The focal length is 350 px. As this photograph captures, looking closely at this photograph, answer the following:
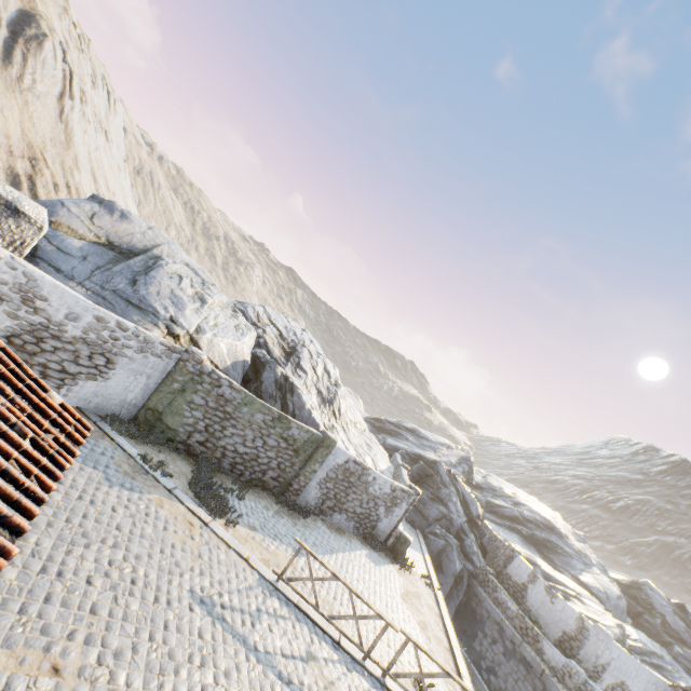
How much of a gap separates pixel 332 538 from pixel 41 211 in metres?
14.9

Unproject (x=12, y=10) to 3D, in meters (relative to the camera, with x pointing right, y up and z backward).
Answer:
(-24.66, 24.82, -25.58)

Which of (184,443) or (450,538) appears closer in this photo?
(184,443)

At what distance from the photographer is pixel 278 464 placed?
45.1 feet

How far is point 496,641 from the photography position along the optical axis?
19031 millimetres

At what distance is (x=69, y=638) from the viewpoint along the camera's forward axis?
5.15 metres

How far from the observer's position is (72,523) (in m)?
6.89

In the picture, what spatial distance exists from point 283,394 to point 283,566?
299 inches

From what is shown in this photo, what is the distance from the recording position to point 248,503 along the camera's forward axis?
39.7ft

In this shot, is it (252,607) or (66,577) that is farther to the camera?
(252,607)

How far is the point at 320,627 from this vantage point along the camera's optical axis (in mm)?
8875

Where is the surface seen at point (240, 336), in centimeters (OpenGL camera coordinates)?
(-487, 42, -1597)

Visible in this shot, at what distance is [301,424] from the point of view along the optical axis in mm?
13844

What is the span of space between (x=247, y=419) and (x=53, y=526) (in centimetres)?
664

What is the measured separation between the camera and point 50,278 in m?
9.13

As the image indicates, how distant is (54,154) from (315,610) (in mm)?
34905

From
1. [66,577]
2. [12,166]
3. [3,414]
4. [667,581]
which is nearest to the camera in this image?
[3,414]

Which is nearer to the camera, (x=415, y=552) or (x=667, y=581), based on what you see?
(x=415, y=552)

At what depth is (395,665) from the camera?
9.56m

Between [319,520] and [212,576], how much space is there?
7.20 meters

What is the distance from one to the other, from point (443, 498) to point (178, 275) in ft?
72.7

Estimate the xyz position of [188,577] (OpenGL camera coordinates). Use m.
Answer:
(-3.45, -5.08, -7.59)

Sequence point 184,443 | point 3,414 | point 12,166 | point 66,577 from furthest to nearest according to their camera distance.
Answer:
point 12,166
point 184,443
point 66,577
point 3,414
